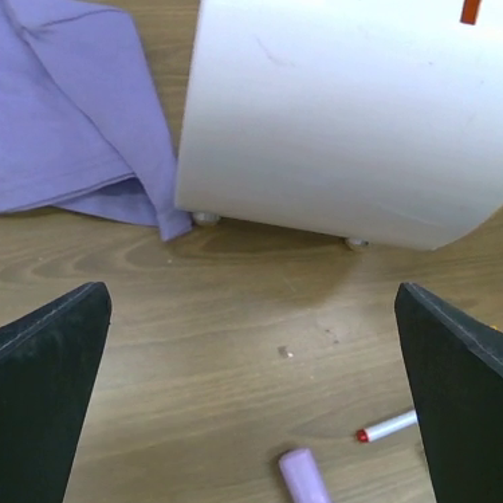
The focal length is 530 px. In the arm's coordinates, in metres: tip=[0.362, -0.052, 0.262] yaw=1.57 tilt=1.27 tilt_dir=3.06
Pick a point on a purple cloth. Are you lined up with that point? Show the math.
Purple cloth: pixel (6, 98)
Going straight down, the gripper lands at: (174, 383)
Error right in the picture ~ -0.135 m
Error up in the picture ~ 0.187 m
Picture right, in the arm's axes = (cos(yaw), sin(yaw)) = (cos(1.57), sin(1.57)) = (0.001, 1.000)
Picture up, in the arm's axes = (-sin(yaw), cos(yaw)) = (-1.000, 0.001)
Move = error right * picture right + error up * picture up = -0.135 * (0.001, 1.000) + 0.187 * (-1.000, 0.001) = (-0.187, -0.135) m
Target = tip + move = (0.362, -0.052) + (-0.187, -0.135) = (0.175, -0.187) m
Distance to move = sqrt((-0.187)**2 + (-0.135)**2) = 0.231 m
Lined up (within 0.02 m)? 0.231 >= 0.02, so no
